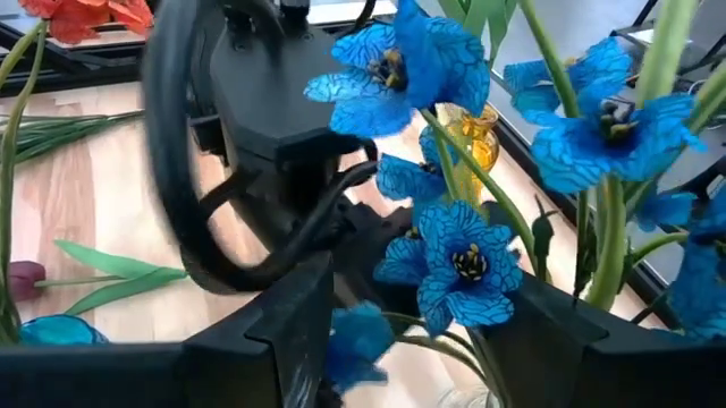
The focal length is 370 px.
[request] How far from the camera would you say pixel (153, 252) is? (Unit: cm) Reply in plain English.
[reply] 35.7 cm.
[request] From where this photo was taken, how far away is pixel (216, 169)? (Unit: cm) Reply in plain English.
[reply] That's 43.4 cm.
[request] what's the real distance pixel (148, 326) to pixel (272, 347)
(Unit: cm) Reply in plain English.
[reply] Around 31.4 cm.
[request] In this picture, how far from the camera is pixel (401, 379)? (Unit: cm) Reply in plain English.
[reply] Roughly 30.6 cm from the viewpoint.
[request] distance camera pixel (272, 347)
(Unit: cm) Reply in plain English.
[reply] The depth is 6.2 cm.
[request] Distance between pixel (250, 49) and pixel (19, 194) please
(Unit: cm) Reply in plain English.
[reply] The distance is about 39.2 cm.
[request] For the log: distance between pixel (216, 169) and pixel (153, 252)? (Unit: cm) Reply in plain English.
[reply] Estimated: 12.1 cm.
[request] Quick one: depth of pixel (250, 49)? (Unit: cm) Reply in plain English.
[reply] The depth is 15.7 cm.
